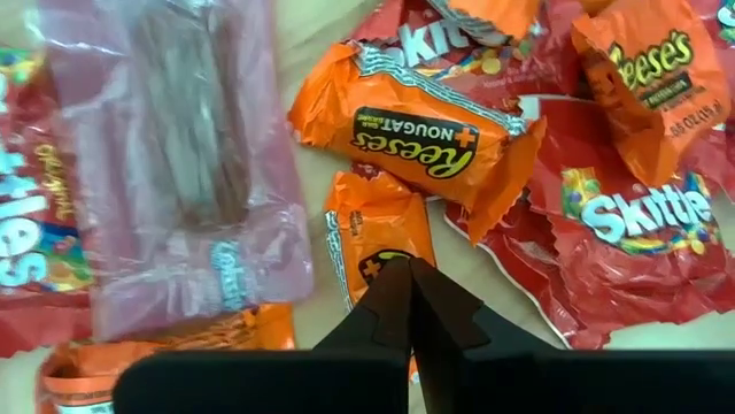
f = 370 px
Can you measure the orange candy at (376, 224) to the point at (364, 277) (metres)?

0.015 m.

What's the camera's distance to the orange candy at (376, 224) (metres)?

0.107 m.

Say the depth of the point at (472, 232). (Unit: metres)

0.114 m.

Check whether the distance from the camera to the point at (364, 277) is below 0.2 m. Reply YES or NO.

YES.

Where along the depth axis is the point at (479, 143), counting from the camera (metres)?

0.102 m.

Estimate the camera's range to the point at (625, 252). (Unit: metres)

0.106 m.

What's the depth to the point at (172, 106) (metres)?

0.107 m.

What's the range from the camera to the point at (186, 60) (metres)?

0.108 m.

